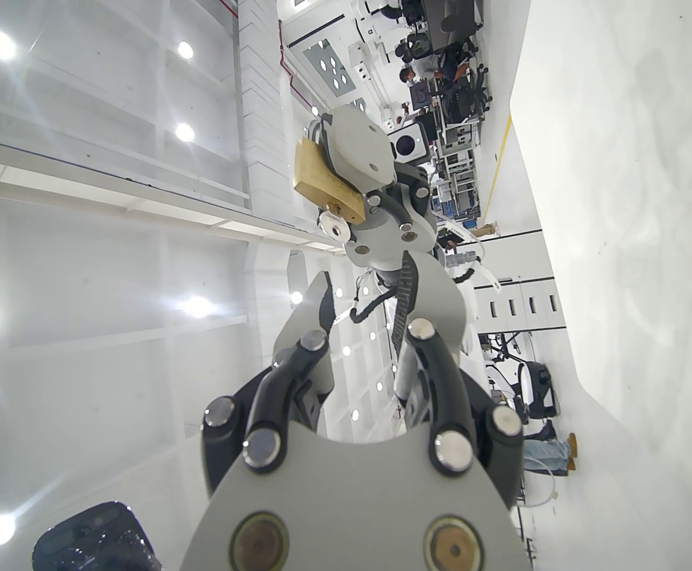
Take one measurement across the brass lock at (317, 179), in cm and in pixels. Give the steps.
Actual size ≈ 6.9 cm
Endpoints: (295, 154), (355, 223)
Size in the image = √((355 - 295)² + (223 - 154)²) = 91 px
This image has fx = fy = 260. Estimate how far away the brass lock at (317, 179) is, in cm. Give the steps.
Depth = focal length × actual size / size in the image = 260 × 6.9 / 91 = 19.7 cm
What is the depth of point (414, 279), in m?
0.126
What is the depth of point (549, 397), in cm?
305.8
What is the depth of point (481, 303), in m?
2.272
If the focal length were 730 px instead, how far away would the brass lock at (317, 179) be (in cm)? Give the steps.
Depth = focal length × actual size / size in the image = 730 × 6.9 / 91 = 55.4 cm
